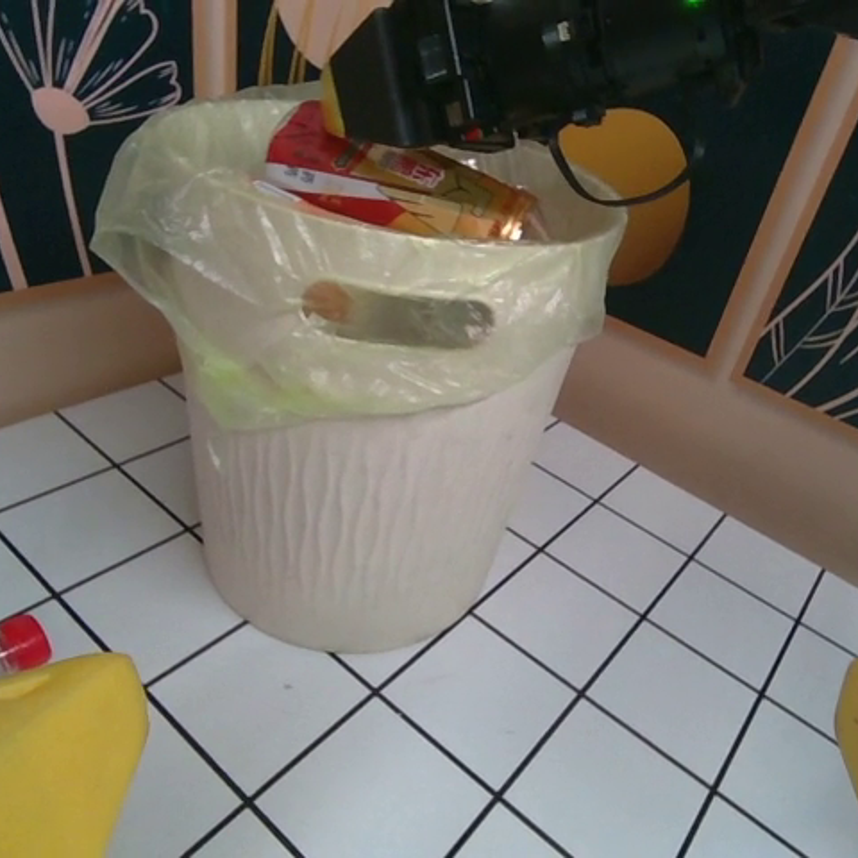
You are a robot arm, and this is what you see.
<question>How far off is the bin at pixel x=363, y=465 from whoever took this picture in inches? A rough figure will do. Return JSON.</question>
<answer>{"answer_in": 14}</answer>
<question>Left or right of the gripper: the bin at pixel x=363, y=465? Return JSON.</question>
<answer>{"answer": "left"}</answer>
